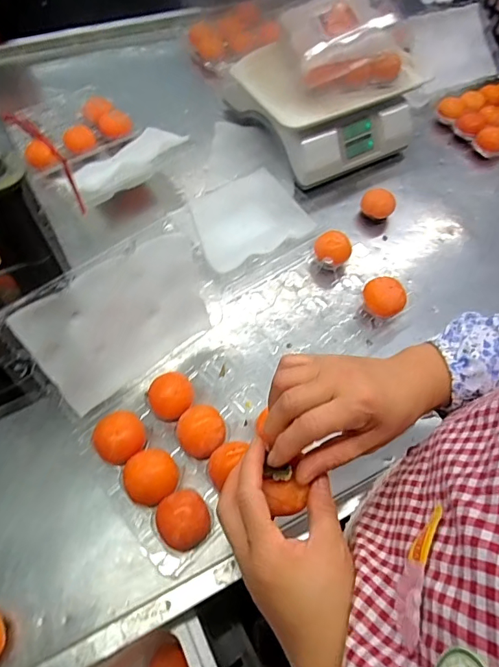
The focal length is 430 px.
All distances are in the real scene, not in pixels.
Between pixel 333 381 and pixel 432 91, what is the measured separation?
789 millimetres

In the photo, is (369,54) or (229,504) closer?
(229,504)

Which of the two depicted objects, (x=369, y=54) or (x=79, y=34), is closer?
(x=369, y=54)

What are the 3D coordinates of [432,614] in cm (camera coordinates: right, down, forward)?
(8.8, 13.3, 21.6)

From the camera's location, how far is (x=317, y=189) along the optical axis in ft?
2.34

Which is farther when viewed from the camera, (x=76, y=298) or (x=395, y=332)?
(x=395, y=332)

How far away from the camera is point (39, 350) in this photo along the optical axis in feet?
1.39

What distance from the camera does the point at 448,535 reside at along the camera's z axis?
9.41 inches

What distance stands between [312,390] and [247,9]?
101.8 centimetres

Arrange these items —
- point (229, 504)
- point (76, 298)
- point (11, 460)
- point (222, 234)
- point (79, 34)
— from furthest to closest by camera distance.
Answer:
1. point (79, 34)
2. point (222, 234)
3. point (11, 460)
4. point (76, 298)
5. point (229, 504)

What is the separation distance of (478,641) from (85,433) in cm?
41.3

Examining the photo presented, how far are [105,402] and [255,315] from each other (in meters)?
0.22

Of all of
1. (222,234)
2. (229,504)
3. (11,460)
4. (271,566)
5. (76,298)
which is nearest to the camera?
(271,566)

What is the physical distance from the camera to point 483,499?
0.23 metres

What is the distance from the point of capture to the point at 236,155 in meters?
0.76

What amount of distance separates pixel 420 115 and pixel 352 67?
0.829 feet

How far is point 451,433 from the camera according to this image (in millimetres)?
298

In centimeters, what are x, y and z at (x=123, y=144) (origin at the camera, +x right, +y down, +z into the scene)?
(-22.0, -33.2, 74.3)

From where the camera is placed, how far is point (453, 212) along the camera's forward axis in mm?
707

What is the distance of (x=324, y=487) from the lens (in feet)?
1.07

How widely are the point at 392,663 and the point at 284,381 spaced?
169 millimetres

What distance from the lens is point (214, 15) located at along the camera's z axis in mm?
1004

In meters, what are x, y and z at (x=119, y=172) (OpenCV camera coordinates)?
(-0.195, -0.243, 0.642)
